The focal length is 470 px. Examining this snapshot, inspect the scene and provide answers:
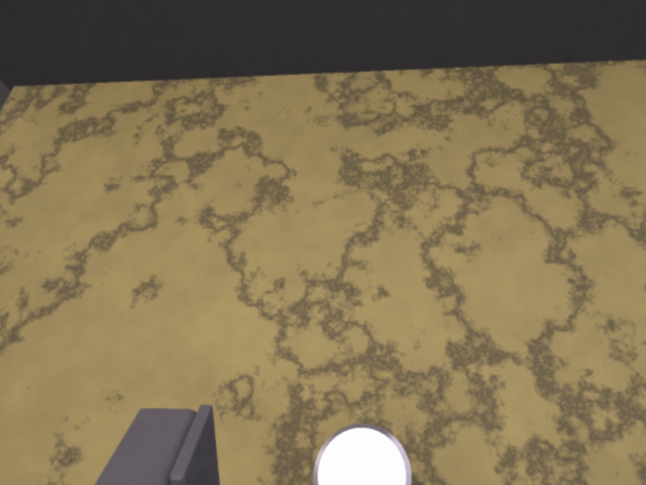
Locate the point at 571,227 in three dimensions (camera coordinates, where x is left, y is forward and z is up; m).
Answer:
(-0.277, 0.509, 0.016)

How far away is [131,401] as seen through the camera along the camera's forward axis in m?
0.485

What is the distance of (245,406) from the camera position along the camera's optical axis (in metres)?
0.466

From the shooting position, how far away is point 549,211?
20.57 inches

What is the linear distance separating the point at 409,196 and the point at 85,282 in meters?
0.392

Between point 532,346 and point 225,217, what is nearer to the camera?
point 532,346

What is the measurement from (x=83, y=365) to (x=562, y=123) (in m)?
0.626

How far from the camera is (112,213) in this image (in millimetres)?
607

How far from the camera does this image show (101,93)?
28.47 inches

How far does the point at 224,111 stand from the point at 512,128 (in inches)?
15.33

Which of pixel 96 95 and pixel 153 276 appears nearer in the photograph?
pixel 153 276

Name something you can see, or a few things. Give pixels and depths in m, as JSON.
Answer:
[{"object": "can", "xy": [361, 458], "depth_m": 0.317}]

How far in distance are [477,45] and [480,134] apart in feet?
0.423

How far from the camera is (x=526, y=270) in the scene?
19.39 inches

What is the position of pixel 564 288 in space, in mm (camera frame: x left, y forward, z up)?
(-252, 477, -48)

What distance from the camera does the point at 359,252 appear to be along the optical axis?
0.532 metres

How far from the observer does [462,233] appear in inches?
20.64
